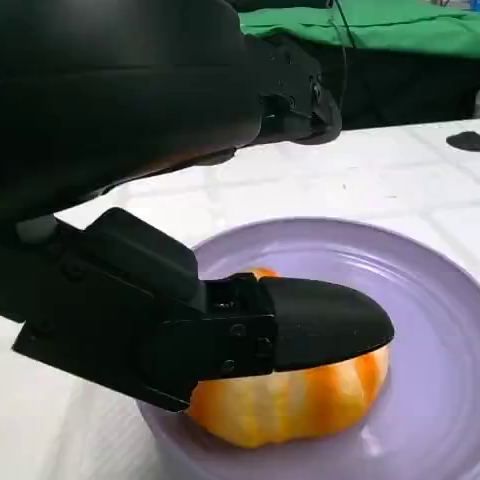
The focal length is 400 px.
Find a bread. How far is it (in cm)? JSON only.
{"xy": [287, 405], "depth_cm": 16.7}
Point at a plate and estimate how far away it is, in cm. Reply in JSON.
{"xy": [452, 331], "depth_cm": 23.3}
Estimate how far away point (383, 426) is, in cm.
19.0
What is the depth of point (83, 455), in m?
0.182
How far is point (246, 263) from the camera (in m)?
0.278
